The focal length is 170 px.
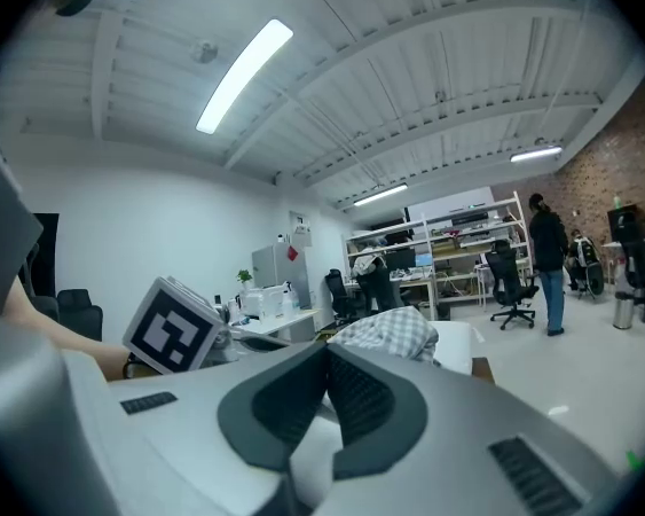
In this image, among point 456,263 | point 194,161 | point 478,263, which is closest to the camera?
point 194,161

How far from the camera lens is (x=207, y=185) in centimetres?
185.0

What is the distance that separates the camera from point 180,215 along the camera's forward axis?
5.157 ft

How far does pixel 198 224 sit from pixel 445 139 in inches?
145.50

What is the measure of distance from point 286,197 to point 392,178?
2.297m

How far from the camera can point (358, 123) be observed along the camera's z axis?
1.830 meters

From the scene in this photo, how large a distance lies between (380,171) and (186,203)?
3.214m

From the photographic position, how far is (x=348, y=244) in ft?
13.825

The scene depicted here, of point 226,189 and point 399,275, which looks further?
point 399,275

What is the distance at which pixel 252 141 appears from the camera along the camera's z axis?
1674mm

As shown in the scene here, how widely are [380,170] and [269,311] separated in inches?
122.41

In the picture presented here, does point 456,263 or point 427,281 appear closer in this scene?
point 427,281

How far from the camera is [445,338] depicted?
0.427 metres

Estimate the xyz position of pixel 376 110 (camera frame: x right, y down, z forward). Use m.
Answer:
(0.627, -1.749, 1.618)

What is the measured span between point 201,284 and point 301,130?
220.4 cm

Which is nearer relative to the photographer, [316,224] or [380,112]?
[380,112]

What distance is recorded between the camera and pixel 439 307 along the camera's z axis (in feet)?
7.592

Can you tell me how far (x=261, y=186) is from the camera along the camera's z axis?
252.9 cm

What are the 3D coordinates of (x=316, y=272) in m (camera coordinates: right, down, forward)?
(-0.099, 0.248, 2.946)

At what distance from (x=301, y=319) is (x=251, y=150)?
2292 millimetres

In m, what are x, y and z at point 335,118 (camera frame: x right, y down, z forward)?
(0.144, -1.675, 1.733)

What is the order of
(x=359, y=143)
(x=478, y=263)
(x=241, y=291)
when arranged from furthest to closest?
(x=478, y=263), (x=359, y=143), (x=241, y=291)

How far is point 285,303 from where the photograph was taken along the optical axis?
1213 millimetres
